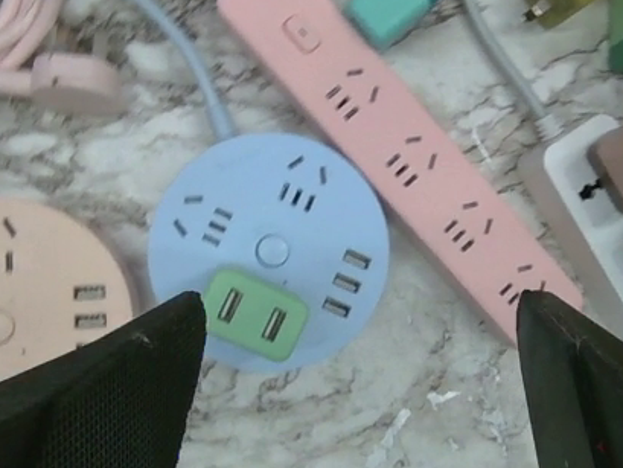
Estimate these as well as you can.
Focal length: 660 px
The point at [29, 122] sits 32.0 cm from the camera.
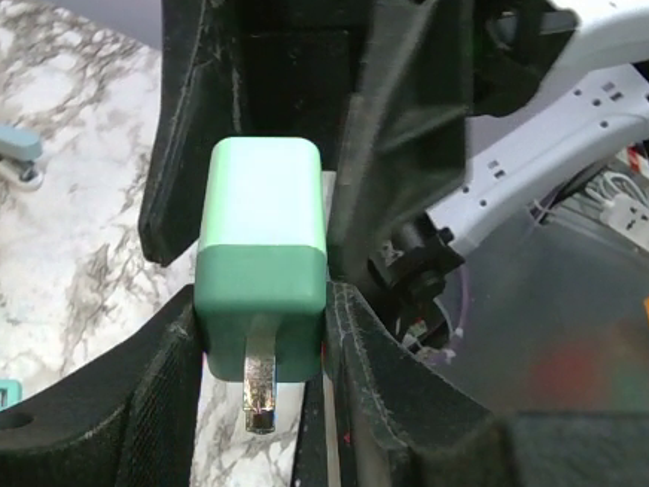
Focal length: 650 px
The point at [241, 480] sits 50.6 cm from the camera.
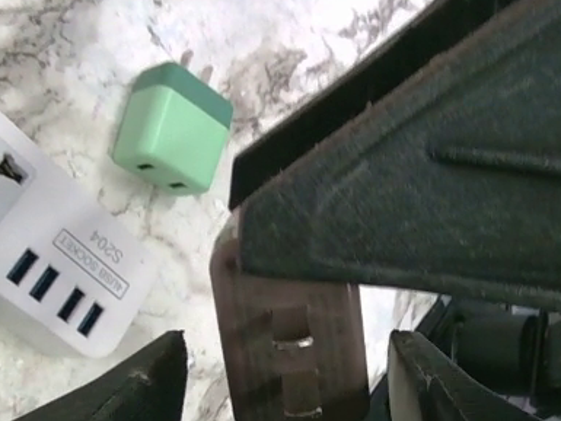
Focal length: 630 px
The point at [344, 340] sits 11.4 cm from the camera.
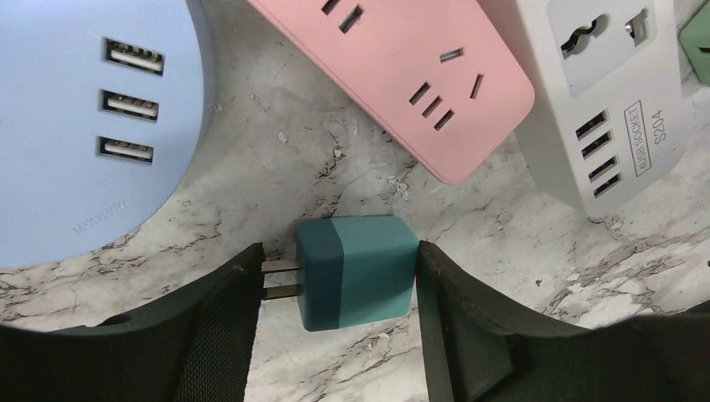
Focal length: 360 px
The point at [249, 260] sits 12.2 cm from the camera.
